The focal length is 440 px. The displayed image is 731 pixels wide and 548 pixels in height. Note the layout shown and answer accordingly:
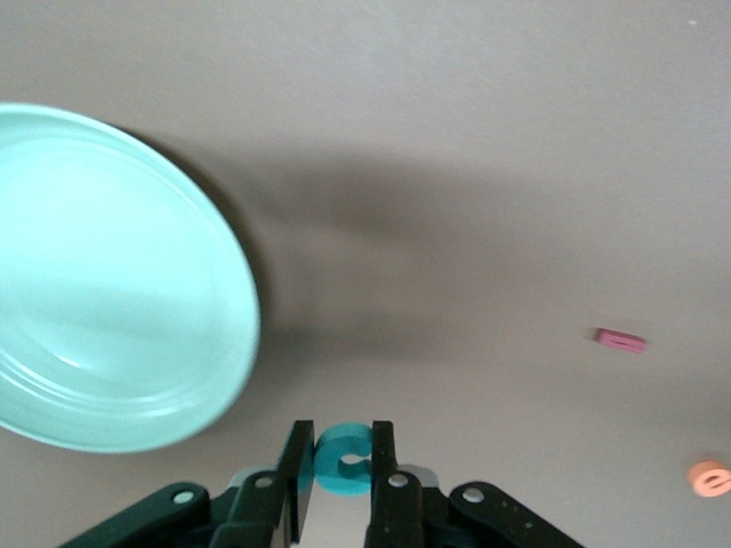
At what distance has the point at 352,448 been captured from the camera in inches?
5.67

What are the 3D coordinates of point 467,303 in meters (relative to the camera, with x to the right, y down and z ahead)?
(0.058, 0.014, 0.260)

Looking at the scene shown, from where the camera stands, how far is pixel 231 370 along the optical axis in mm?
254

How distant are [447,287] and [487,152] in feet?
0.253

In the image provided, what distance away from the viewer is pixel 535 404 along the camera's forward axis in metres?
0.287

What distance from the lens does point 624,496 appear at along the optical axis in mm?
316

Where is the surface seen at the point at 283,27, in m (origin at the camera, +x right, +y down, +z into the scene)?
(-0.040, -0.119, 0.207)

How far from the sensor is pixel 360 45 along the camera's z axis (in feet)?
0.689

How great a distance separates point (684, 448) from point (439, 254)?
224 mm

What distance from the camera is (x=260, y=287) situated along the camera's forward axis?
25.7cm

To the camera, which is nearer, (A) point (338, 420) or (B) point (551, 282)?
(B) point (551, 282)

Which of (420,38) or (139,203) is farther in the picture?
(139,203)

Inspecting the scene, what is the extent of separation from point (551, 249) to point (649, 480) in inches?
7.75

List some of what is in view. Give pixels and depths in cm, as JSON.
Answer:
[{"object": "green plate", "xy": [104, 275], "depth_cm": 25.0}]

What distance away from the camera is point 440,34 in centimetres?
20.8

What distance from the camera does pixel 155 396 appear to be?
0.897ft

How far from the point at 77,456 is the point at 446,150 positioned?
319mm

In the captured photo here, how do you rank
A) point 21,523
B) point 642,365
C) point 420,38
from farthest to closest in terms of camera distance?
point 21,523, point 642,365, point 420,38
